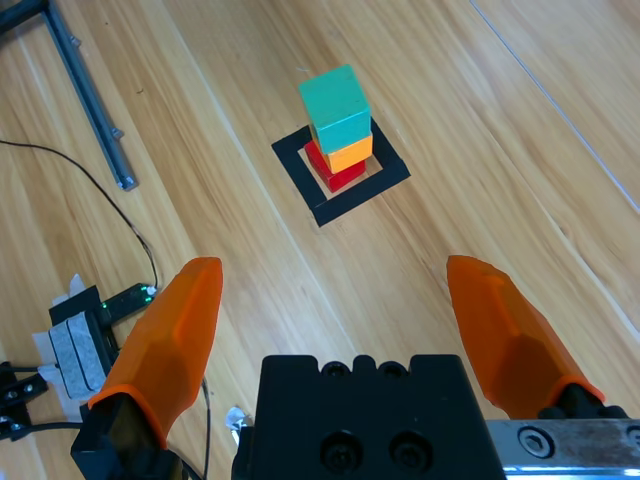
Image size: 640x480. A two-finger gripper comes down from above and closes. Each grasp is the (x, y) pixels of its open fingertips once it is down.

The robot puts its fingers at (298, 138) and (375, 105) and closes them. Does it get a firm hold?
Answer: Yes

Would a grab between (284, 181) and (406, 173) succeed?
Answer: No

